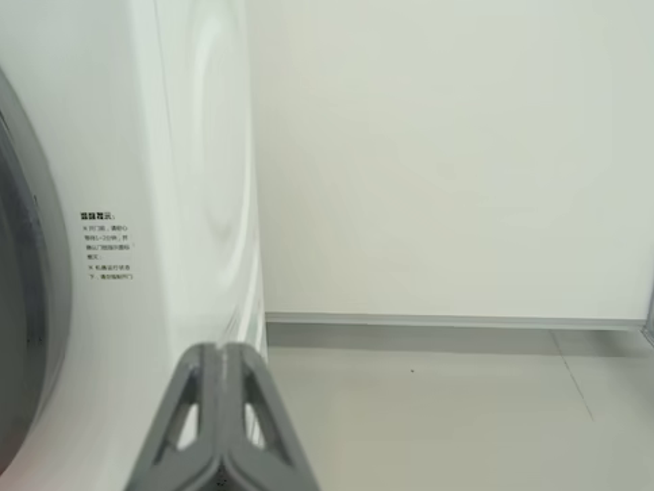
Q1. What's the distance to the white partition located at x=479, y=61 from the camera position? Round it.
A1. 98 cm

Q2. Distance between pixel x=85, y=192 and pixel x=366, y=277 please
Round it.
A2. 77 cm

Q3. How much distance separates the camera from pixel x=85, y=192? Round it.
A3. 38 cm

